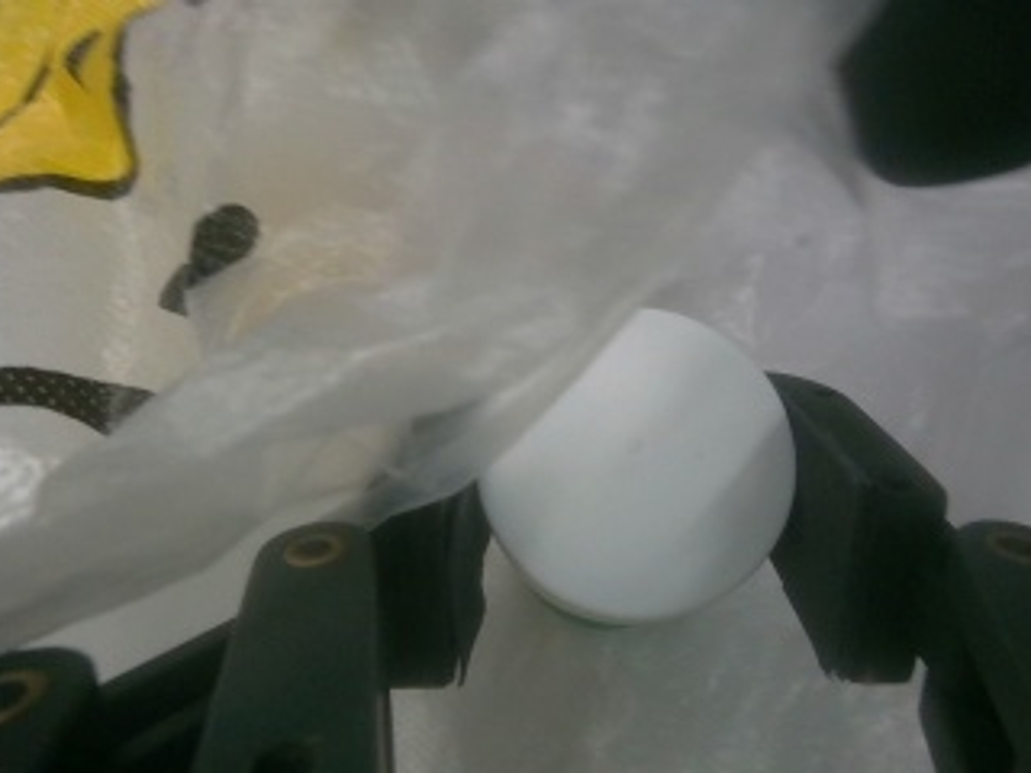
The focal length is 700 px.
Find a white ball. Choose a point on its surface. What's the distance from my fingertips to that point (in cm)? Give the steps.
Where the fingertips would meet: at (621, 426), depth ≈ 11.2 cm
White ball: at (639, 491), depth ≈ 7.4 cm
Ahead = object depth - fingertip depth = 7.4 - 11.2 = -3.8 cm
Right of the fingertips ≈ -0.2 cm
Down from the fingertips ≈ 0.4 cm
Total distance = √(ahead² + right² + down²) = √((-3.8)² + (-0.2)² + 0.4²) = 3.8 cm
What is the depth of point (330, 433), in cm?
13.0
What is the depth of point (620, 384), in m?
0.078
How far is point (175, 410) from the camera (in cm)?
12.2
